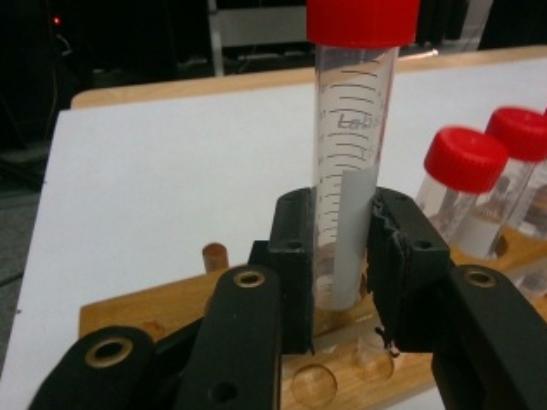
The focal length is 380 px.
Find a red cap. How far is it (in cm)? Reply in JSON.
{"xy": [466, 160], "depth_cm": 9.7}
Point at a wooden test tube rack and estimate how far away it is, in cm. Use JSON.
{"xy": [333, 384], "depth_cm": 16.6}
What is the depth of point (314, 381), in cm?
16.7
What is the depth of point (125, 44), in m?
1.639
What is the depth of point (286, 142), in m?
0.352
